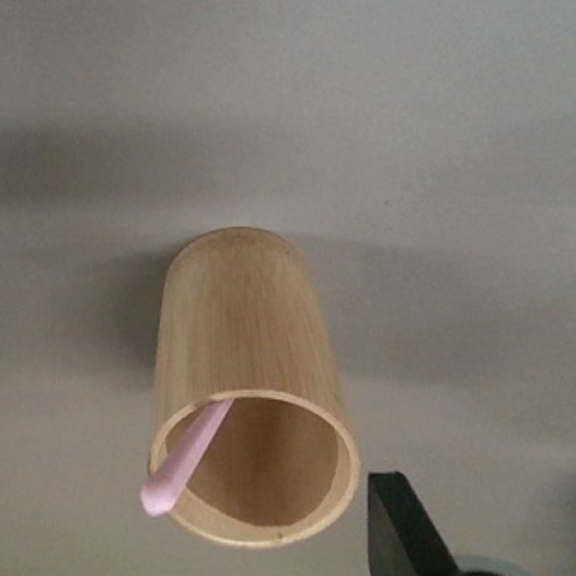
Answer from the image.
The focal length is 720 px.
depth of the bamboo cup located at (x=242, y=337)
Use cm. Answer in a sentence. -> The distance from the camera to the bamboo cup located at (x=242, y=337) is 28.1cm.
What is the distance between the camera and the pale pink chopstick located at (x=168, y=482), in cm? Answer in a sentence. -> From where the picture was taken, the pale pink chopstick located at (x=168, y=482) is about 25.9cm away.
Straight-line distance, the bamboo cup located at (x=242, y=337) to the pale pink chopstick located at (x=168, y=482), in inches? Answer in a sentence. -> The distance from the bamboo cup located at (x=242, y=337) to the pale pink chopstick located at (x=168, y=482) is 2.4in.
